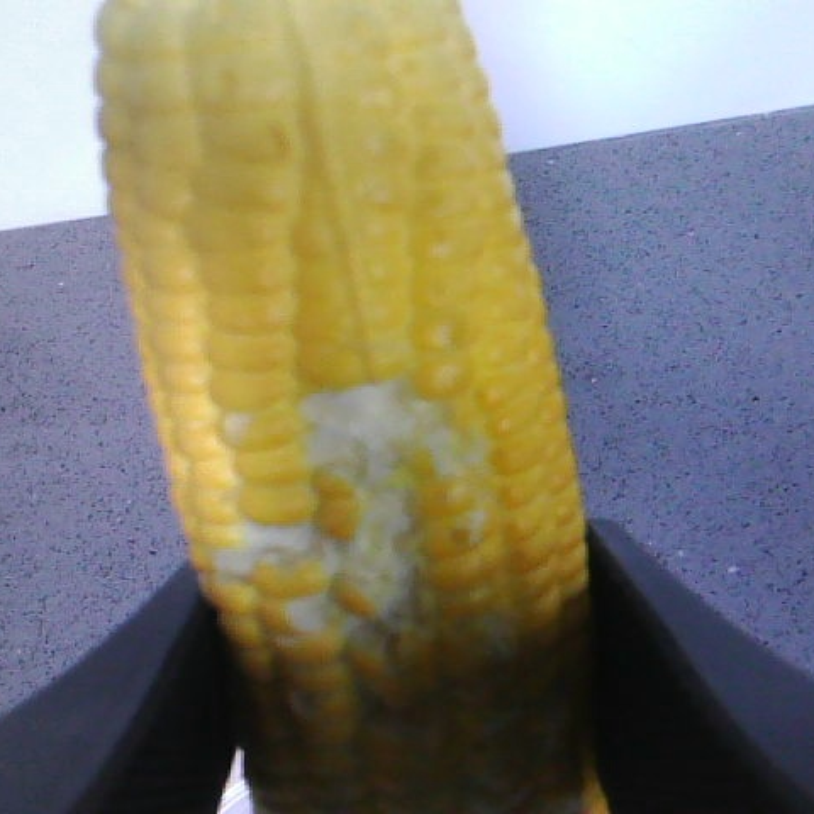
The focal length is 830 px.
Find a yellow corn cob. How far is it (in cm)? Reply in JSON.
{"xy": [343, 356], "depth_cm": 8.7}
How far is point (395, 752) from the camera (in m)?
0.10
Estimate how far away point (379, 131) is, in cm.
8.3
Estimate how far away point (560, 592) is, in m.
0.10
